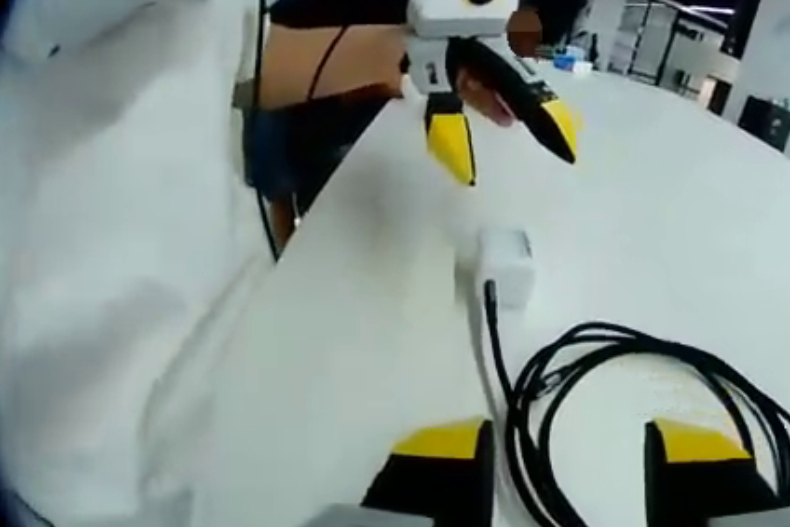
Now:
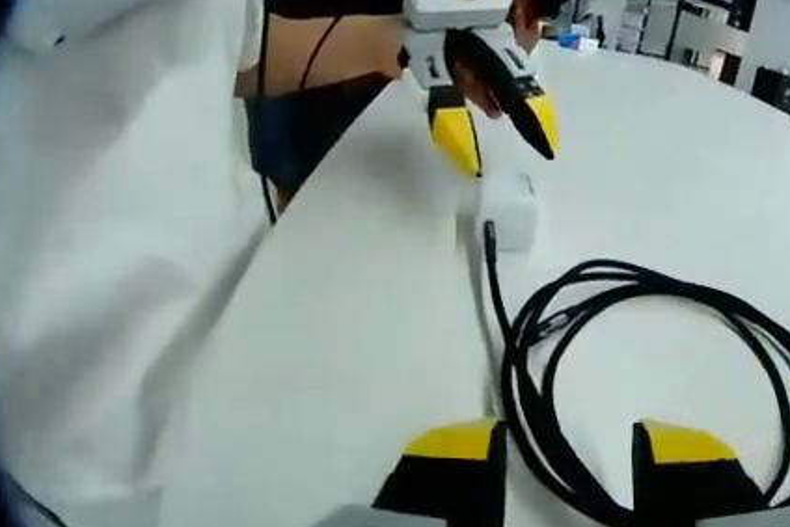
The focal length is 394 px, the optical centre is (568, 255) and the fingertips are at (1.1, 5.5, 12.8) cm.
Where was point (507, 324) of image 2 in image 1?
[509, 387]
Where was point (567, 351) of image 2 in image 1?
[561, 405]
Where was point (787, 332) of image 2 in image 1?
[757, 391]
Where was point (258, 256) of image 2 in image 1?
[260, 291]
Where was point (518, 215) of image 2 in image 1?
[517, 275]
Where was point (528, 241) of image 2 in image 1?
[524, 297]
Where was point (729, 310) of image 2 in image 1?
[708, 369]
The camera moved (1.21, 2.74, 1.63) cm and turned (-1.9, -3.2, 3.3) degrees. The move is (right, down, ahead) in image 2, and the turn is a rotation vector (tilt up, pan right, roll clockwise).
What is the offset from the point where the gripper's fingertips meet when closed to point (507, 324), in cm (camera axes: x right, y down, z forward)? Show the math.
Same point in image 1: (509, 387)
Lens distortion: too large to triangulate
Depth by eye ≈ 17.7 cm
Right of the camera = (x - centre x) * depth / focal length = (507 - 568) * 17.7 / 394 = -2.7 cm
Down from the camera = (y - centre y) * depth / focal length = (324 - 255) * 17.7 / 394 = 3.1 cm
Offset = (right, down, depth) - fingertips = (-2.7, 3.1, 17.7) - (1.1, 5.5, 12.8) = (-3.8, -2.4, 4.9) cm
Would the fingertips close on that exact spot? no
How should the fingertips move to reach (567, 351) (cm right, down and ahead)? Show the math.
Same point in image 1: (561, 405)
Lens distortion: too large to triangulate
Depth by eye ≈ 18.1 cm
Right of the camera = (x - centre x) * depth / focal length = (567 - 568) * 18.1 / 394 = 0.0 cm
Down from the camera = (y - centre y) * depth / focal length = (351 - 255) * 18.1 / 394 = 4.4 cm
Offset = (right, down, depth) - fingertips = (0.0, 4.4, 18.1) - (1.1, 5.5, 12.8) = (-1.1, -1.1, 5.3) cm
Would the fingertips close on that exact spot? no
